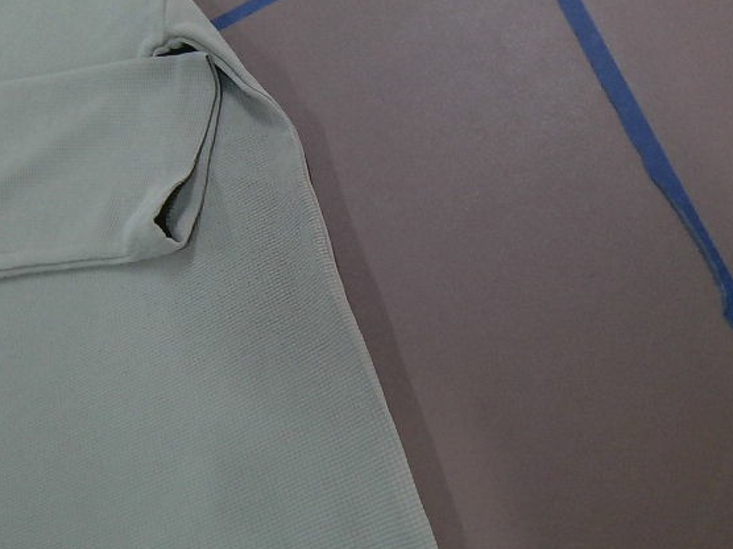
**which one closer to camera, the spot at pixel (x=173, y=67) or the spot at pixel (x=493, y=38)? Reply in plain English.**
The spot at pixel (x=493, y=38) is closer.

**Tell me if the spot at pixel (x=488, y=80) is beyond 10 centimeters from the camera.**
Yep.

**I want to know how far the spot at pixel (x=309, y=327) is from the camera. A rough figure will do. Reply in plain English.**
The spot at pixel (x=309, y=327) sits about 29 centimeters away.

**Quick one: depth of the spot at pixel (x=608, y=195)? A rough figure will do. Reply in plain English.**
The camera is 26 centimeters from the spot at pixel (x=608, y=195).

